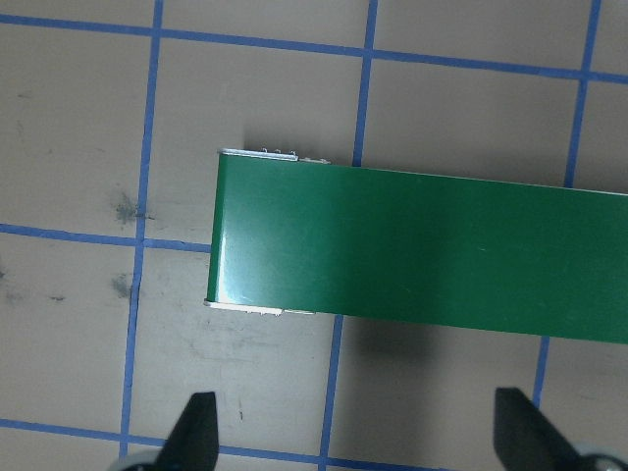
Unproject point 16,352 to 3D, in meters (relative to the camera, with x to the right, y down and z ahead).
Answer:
(-0.365, 0.145, 0.543)

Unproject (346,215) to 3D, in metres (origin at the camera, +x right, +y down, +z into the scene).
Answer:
(0.027, -0.017, 0.449)

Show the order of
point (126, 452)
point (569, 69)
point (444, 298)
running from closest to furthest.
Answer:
point (444, 298) < point (569, 69) < point (126, 452)

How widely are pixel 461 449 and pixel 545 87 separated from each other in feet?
1.416

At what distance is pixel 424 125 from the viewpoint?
51.6 cm

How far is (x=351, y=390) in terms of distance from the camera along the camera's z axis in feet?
1.760

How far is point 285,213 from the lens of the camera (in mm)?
450

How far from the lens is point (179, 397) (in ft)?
1.778

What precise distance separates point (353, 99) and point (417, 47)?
0.092m

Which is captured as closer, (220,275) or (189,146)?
(220,275)

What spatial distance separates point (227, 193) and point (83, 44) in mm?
261

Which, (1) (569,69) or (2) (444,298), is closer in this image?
(2) (444,298)

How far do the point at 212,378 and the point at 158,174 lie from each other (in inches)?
9.79

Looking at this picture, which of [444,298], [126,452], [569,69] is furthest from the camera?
[126,452]

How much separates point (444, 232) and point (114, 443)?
0.461m

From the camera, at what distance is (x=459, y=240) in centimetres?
44.9

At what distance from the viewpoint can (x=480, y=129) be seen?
0.516 metres

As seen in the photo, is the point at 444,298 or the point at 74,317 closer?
the point at 444,298

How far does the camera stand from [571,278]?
0.450m

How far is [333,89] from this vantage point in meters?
0.516

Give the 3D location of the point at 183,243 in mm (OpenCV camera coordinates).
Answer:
(-158, 13, 531)

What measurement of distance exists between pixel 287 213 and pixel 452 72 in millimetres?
252

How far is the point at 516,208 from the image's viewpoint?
1.466 ft
